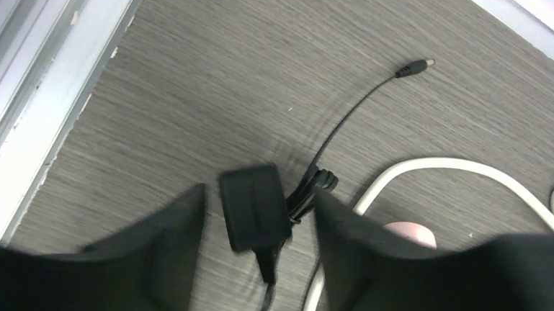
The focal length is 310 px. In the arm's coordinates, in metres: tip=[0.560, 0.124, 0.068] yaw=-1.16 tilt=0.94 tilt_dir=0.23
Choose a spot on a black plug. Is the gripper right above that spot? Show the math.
Black plug: pixel (250, 209)
Going straight down, the gripper lands at: (255, 189)
Gap right in the image ≈ -0.003 m
Gap up in the image ≈ -0.010 m
Image right, in the arm's axes = (cos(yaw), sin(yaw)) = (cos(-1.16), sin(-1.16)) = (0.399, -0.917)
Image up, in the arm's axes = (-sin(yaw), cos(yaw)) = (0.917, 0.399)
Move = gap right × image right + gap up × image up = -0.003 × (0.399, -0.917) + (-0.010) × (0.917, 0.399) = (-0.010, -0.001) m
New position = tip + move = (0.560, 0.124) + (-0.010, -0.001) = (0.550, 0.123) m
Length of the move = √((-0.010)² + (-0.001)²) = 0.010 m
Lined up (within 0.02 m)? 0.010 < 0.02, so yes
